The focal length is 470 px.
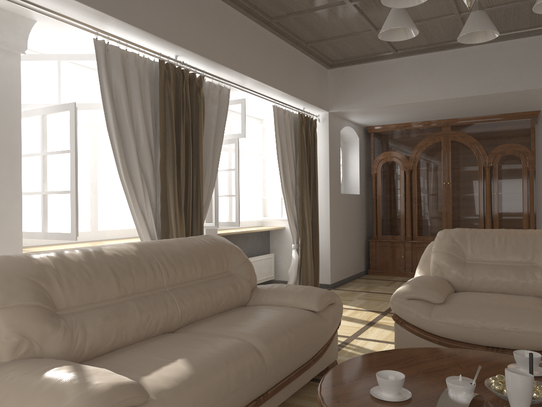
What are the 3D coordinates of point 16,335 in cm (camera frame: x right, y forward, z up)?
(-94, 173, -48)

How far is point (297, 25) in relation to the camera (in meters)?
4.71

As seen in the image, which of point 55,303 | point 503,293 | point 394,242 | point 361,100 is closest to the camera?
point 55,303

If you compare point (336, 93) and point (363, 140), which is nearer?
point (336, 93)

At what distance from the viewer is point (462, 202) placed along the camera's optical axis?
6.66 meters

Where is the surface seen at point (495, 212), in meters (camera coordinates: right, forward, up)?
(3.08, 6.45, -0.12)

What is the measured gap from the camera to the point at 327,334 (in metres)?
2.82

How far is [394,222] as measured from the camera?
23.4ft

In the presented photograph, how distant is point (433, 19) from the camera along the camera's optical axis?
4.58 meters

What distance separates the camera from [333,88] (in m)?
6.08

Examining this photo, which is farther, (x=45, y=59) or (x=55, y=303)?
(x=45, y=59)

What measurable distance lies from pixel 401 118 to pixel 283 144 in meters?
2.18

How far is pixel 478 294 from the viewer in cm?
316

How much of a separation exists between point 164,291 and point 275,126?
310 centimetres

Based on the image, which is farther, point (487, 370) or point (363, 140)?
point (363, 140)

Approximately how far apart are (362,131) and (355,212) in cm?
130

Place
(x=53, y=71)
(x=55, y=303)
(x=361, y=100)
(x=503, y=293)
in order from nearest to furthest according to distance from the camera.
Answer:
(x=55, y=303) → (x=503, y=293) → (x=53, y=71) → (x=361, y=100)

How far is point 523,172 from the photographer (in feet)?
20.6

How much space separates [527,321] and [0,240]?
10.5 feet

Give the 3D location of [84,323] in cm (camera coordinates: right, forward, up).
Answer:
(-78, 196, -50)

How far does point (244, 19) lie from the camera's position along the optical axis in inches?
171

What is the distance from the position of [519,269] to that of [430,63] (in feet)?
9.97

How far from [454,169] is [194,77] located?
14.3 feet
